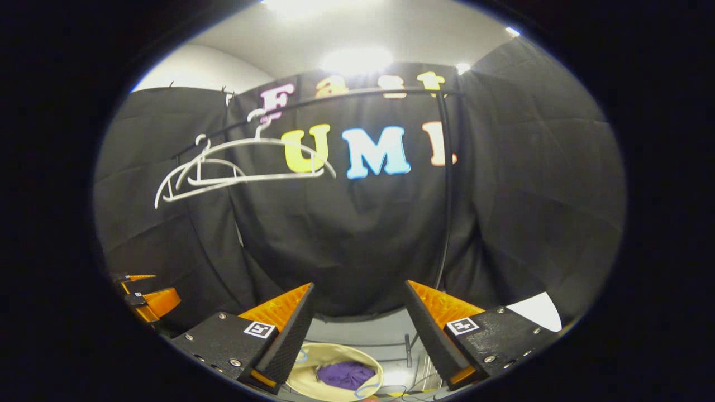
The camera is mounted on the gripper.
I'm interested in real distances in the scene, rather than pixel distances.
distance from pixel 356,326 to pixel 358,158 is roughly 51.7 inches
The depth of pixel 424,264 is 39.5 inches.
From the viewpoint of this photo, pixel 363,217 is 37.9 inches away.
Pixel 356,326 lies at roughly 41.2 inches from the camera.
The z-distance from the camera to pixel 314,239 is 39.2 inches.
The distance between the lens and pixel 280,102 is 36.9 inches.
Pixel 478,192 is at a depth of 32.4 inches.
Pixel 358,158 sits 36.2 inches from the camera.
